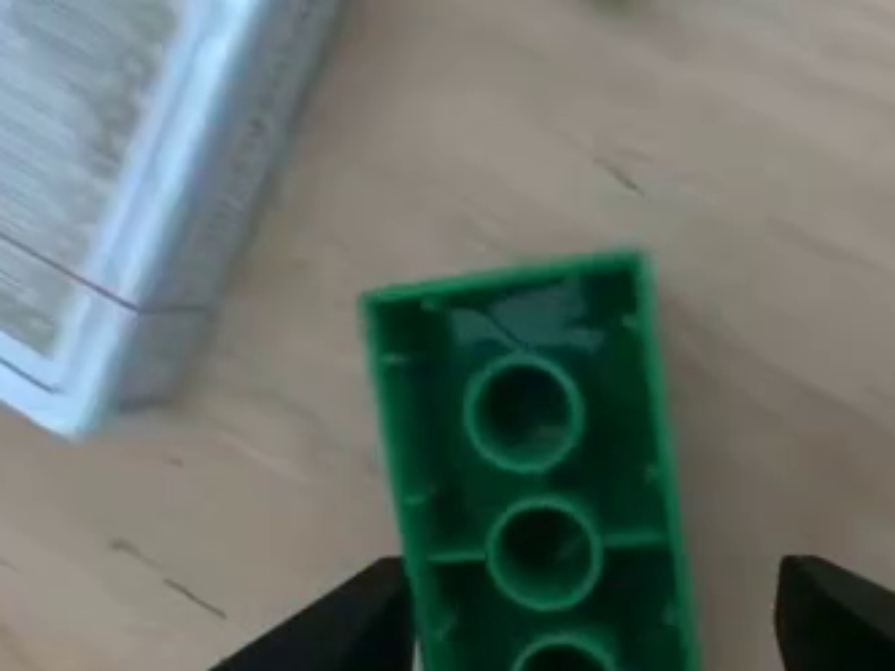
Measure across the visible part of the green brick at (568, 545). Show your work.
Physical size ≈ 3.1 cm
Edges: (407, 566), (677, 532)
Apparent size = √((677 - 407)² + (566 - 532)²) = 272 px
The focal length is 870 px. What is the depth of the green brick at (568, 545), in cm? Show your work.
Distance = focal length · physical size / apparent size = 870 · 3.1 / 272 = 9.9 cm
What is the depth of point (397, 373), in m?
0.10
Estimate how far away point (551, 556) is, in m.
0.10
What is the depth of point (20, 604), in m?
0.14
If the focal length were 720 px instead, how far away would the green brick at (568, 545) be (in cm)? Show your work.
Distance = focal length · physical size / apparent size = 720 · 3.1 / 272 = 8.2 cm
